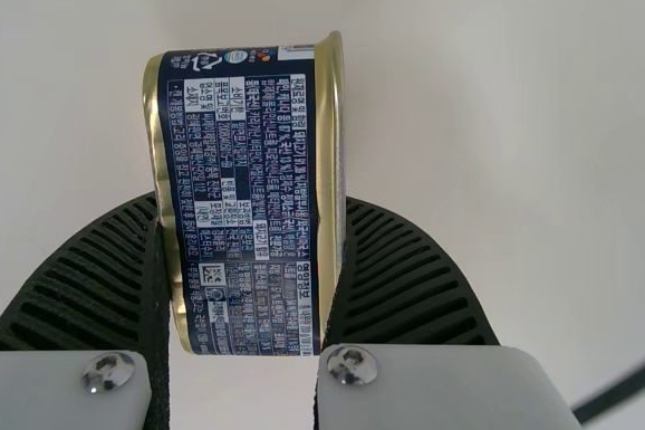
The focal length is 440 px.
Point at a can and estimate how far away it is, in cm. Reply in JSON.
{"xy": [250, 196], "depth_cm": 10.4}
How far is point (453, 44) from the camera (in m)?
0.209
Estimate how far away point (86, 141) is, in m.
0.199
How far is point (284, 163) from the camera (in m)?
0.101
